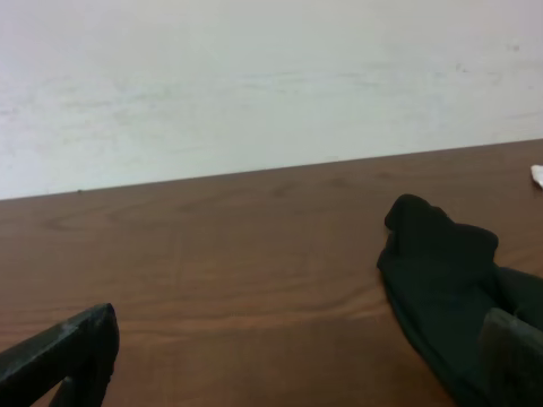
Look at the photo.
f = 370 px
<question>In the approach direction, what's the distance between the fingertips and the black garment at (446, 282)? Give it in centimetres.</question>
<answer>Something like 18.2 cm.</answer>
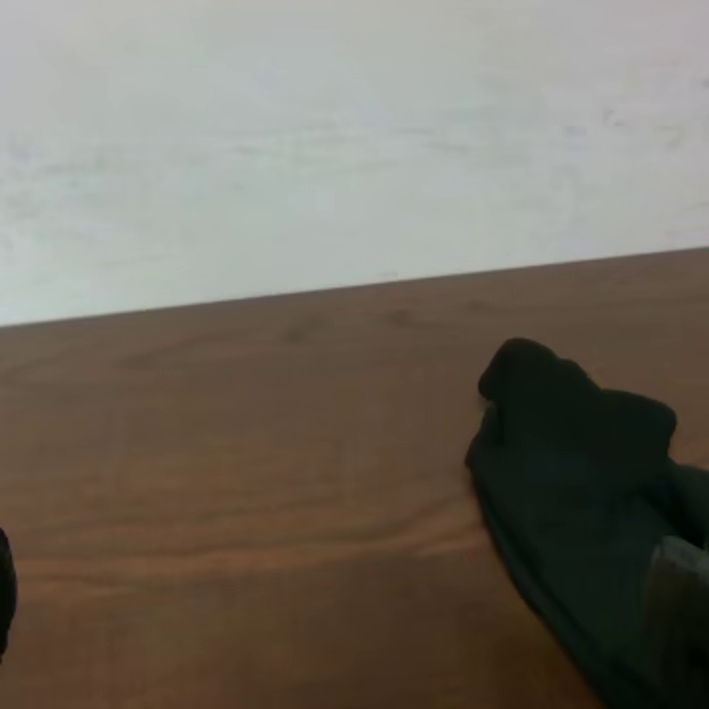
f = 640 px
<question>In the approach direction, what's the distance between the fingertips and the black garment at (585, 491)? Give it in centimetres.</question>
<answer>Something like 18.2 cm.</answer>
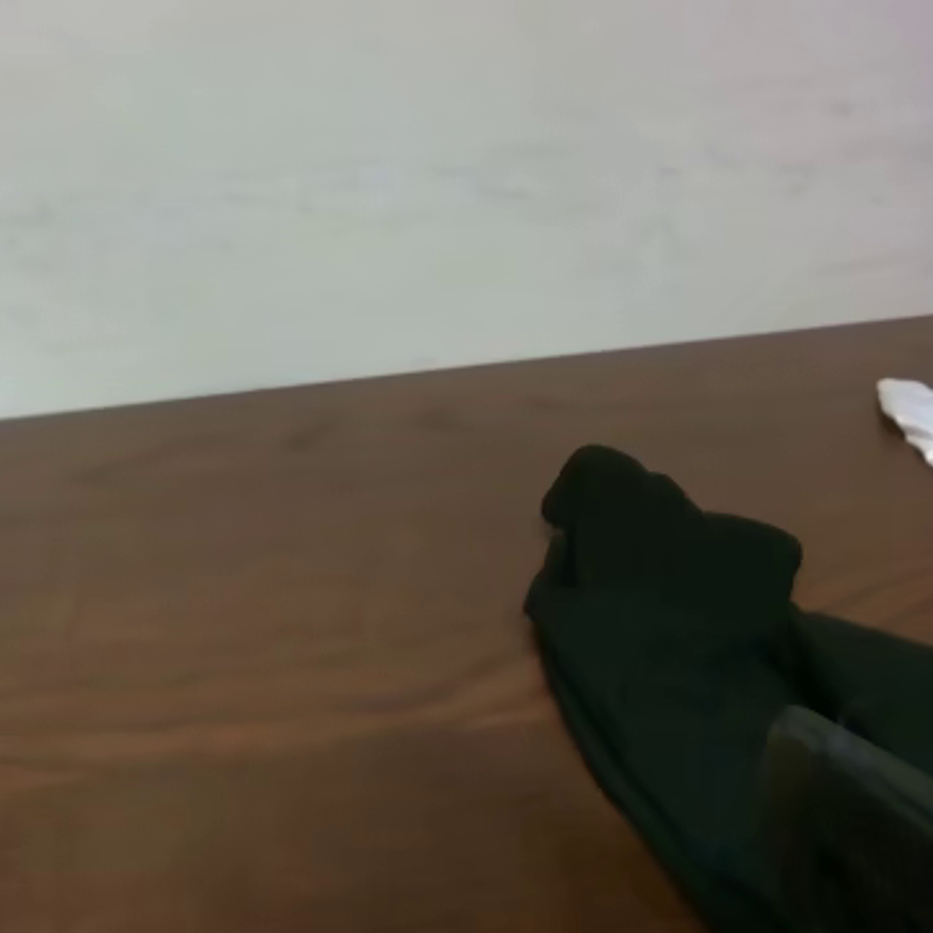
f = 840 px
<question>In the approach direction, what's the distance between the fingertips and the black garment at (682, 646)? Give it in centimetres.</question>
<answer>Something like 18.2 cm.</answer>
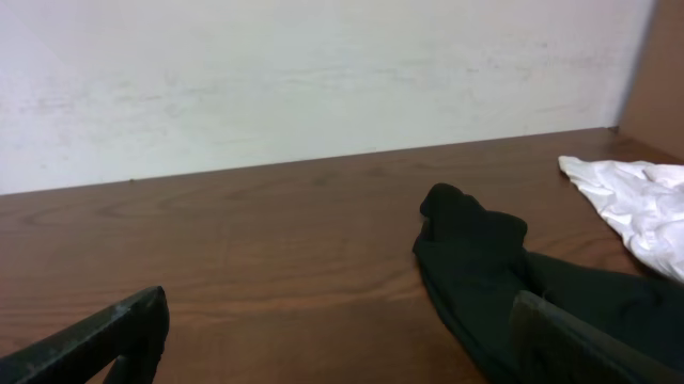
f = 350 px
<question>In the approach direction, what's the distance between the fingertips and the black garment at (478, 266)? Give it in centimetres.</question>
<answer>Something like 18.2 cm.</answer>
